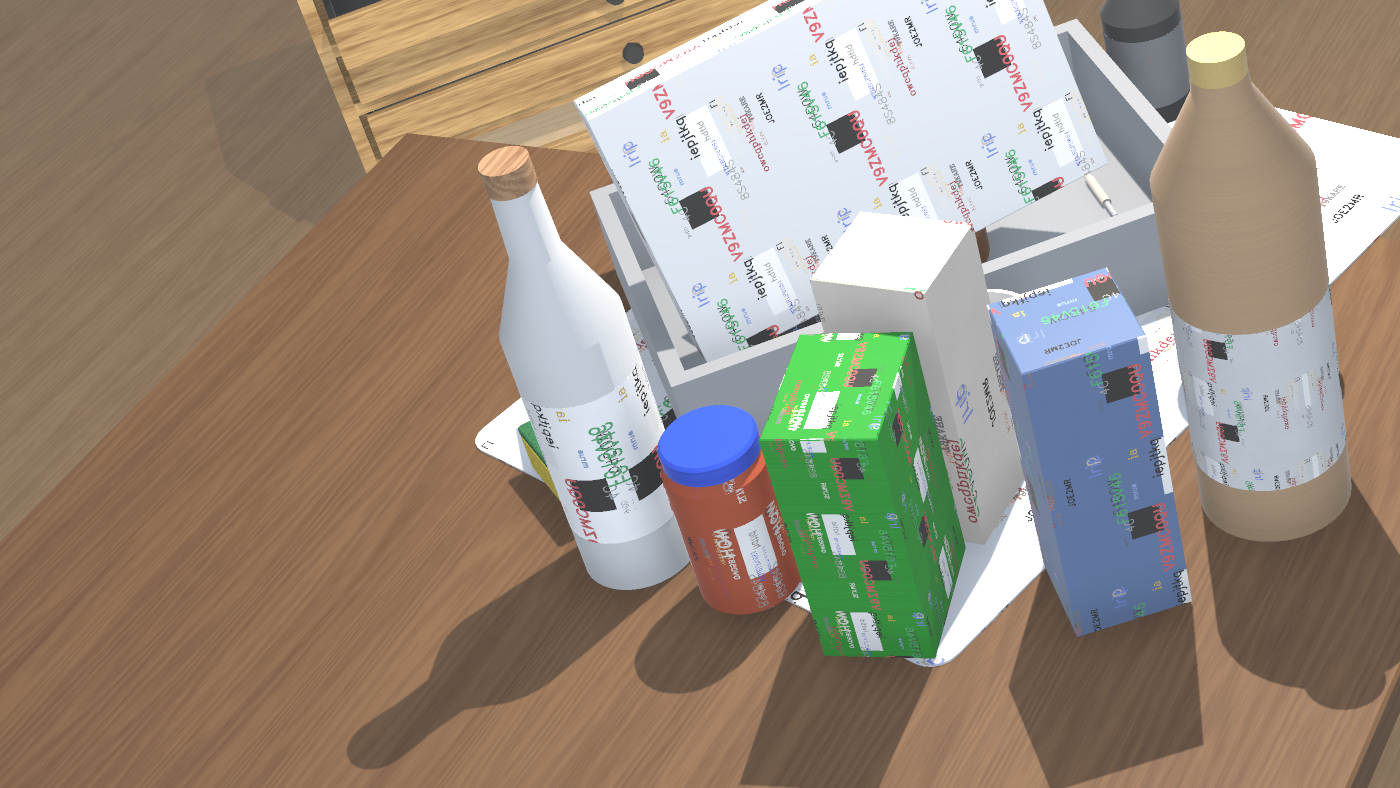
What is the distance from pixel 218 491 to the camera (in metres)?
1.680

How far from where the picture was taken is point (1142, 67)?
1.711m

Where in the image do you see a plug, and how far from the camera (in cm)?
(1100, 193), 167.5 cm

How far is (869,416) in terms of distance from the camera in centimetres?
128.8

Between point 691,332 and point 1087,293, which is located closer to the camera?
point 1087,293

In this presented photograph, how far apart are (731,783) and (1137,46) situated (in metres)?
0.662

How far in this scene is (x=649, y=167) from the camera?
4.907 ft

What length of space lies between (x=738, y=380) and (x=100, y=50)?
8.729 ft

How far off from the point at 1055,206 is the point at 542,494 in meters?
0.424

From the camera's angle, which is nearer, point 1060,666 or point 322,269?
point 1060,666

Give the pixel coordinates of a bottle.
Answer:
(1250,304)

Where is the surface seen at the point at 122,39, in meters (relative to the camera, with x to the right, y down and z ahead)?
(-0.958, -0.588, 3.929)

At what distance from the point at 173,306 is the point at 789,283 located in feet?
6.095

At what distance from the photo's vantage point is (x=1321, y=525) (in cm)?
137.8

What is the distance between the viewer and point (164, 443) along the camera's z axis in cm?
174.4

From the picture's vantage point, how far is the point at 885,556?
132.8 centimetres

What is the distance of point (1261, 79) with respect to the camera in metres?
3.000

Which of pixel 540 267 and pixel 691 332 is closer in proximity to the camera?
pixel 540 267

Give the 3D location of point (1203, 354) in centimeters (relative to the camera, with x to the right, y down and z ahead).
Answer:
(27.9, -2.2, 131.2)
